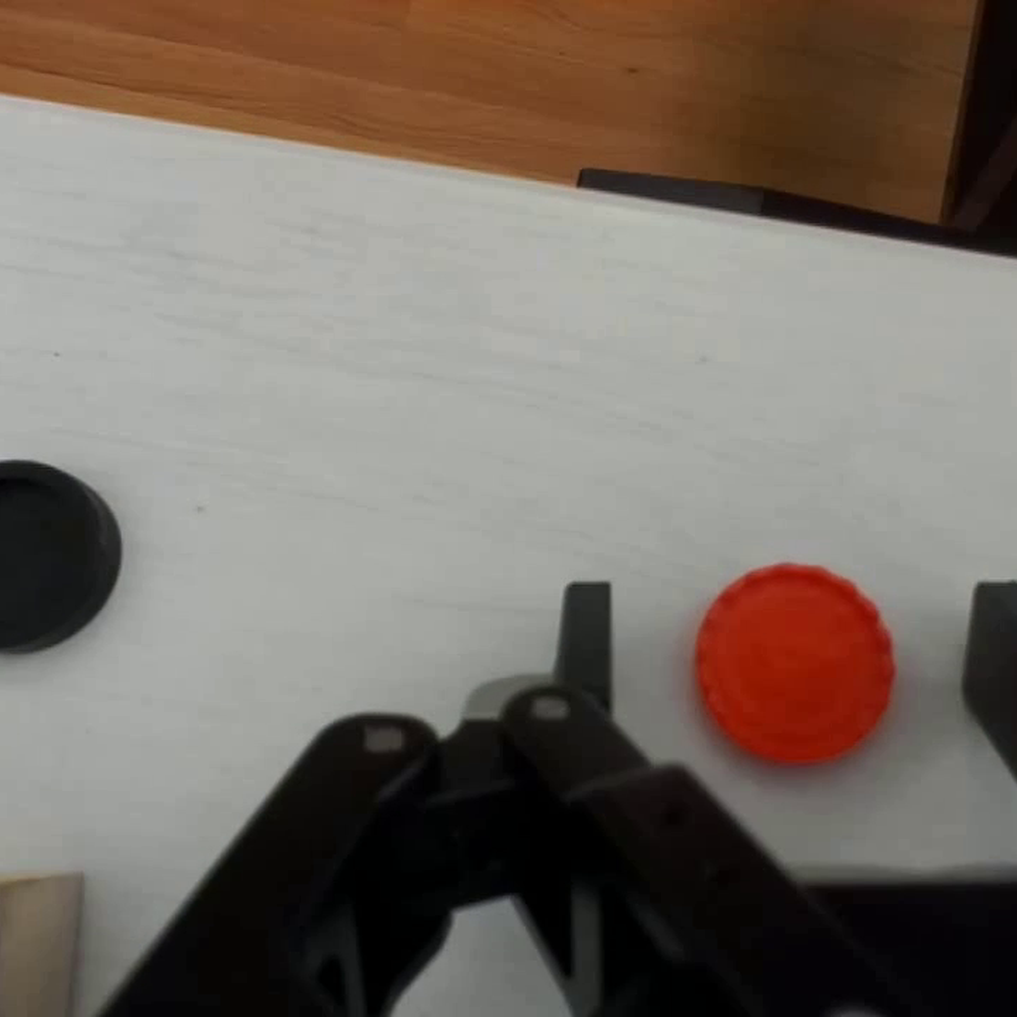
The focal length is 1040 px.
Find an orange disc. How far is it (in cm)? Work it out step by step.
Location: (795, 644)
Edge pixels: (794, 564), (794, 763)
Size in pixels = 763 - 564 = 199 px
True size: about 3.2 cm
Depth = focal length * true size / size in pixels = 1040 * 3.2 / 199 = 16.7 cm
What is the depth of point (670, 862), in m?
0.09
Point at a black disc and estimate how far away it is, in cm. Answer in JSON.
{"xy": [12, 560], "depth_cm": 16.9}
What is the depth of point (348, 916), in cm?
9.1
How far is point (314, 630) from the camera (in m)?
0.17
